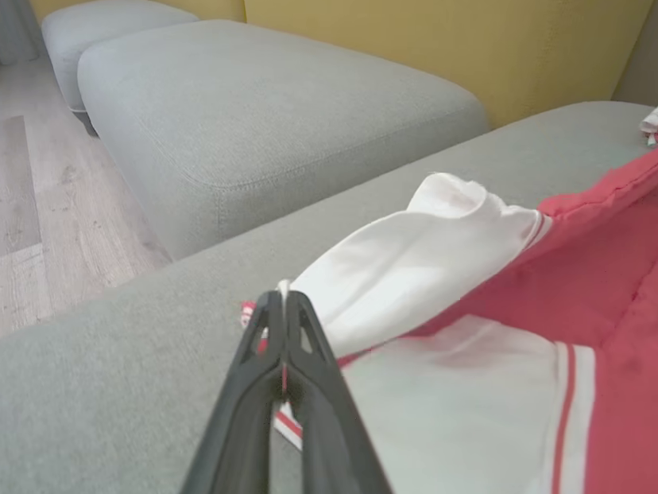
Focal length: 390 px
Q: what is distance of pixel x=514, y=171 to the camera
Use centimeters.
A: 40.7
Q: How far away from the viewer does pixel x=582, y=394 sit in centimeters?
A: 20.4
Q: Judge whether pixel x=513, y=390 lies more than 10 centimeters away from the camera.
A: yep
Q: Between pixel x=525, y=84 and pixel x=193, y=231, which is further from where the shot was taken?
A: pixel x=525, y=84
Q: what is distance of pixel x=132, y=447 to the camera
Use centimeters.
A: 18.4
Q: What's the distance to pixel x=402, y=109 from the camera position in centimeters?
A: 62.6
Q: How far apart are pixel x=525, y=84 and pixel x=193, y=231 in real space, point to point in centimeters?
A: 60.7
